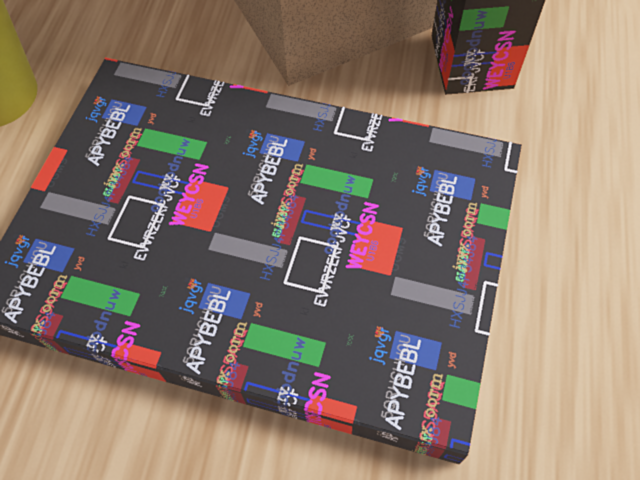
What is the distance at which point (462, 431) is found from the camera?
0.261 meters

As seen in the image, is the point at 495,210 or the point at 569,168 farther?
the point at 569,168

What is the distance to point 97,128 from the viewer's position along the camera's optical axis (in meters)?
0.335

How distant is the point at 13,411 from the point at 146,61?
0.204 meters

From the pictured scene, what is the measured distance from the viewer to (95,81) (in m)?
0.349

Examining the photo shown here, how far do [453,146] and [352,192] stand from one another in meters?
0.056

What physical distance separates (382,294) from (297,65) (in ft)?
0.478

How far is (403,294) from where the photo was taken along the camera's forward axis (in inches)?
11.36

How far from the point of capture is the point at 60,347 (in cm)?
29.3

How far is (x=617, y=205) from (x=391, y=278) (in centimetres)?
12.9

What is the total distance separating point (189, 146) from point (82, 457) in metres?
0.151

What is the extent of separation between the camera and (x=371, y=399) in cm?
26.7

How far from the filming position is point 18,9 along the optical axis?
406mm

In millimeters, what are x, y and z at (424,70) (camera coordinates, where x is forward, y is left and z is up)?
(376, -59, 96)

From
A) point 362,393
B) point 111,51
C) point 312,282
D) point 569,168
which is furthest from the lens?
point 111,51

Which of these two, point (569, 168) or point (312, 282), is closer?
point (312, 282)

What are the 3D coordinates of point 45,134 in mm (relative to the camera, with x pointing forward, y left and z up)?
(360, 149, 57)

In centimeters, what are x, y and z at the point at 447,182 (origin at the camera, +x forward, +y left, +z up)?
(31.5, -6.1, 2.7)

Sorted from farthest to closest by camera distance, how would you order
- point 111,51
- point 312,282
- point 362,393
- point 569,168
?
point 111,51 → point 569,168 → point 312,282 → point 362,393

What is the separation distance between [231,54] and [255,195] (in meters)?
0.114

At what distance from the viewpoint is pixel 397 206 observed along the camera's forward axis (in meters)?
0.309

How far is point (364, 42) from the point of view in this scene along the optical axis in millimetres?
373

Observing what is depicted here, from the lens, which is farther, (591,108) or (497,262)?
(591,108)
